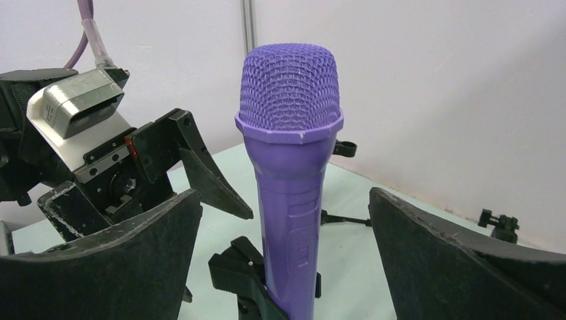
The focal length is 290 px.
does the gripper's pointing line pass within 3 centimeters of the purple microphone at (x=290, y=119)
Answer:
Nope
